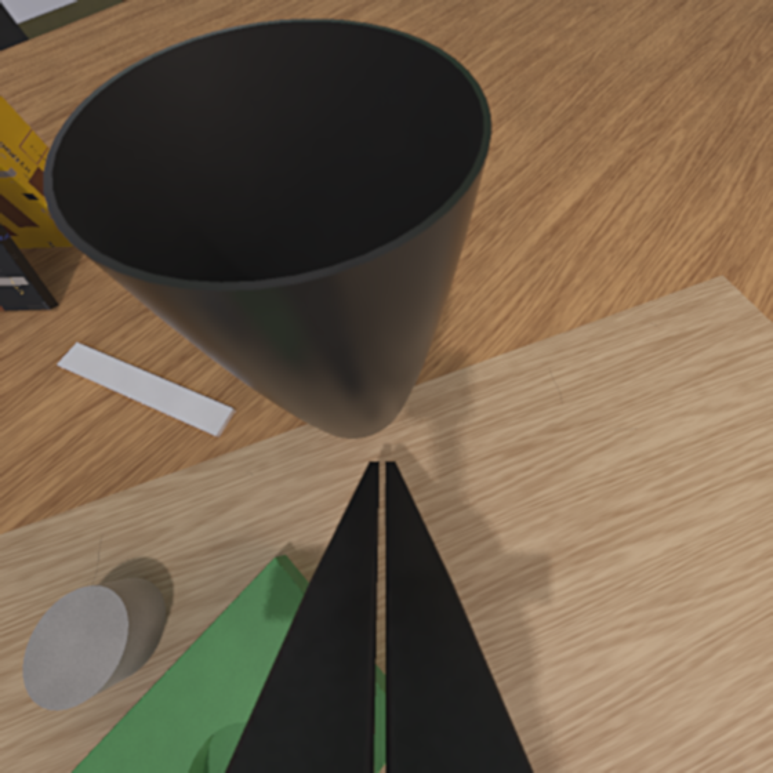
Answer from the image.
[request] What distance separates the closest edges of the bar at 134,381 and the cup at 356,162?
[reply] Roughly 4cm
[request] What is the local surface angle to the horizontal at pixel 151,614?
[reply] Roughly 90 degrees
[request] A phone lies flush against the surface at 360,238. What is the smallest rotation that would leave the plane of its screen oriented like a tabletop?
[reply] Roughly 85 degrees
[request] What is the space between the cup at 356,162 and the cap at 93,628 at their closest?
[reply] Roughly 10cm
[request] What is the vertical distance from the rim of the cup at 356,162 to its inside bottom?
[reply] Roughly 13cm
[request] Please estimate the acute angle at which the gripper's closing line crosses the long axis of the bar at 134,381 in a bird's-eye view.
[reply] Roughly 22 degrees
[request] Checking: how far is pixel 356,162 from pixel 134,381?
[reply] Roughly 18cm
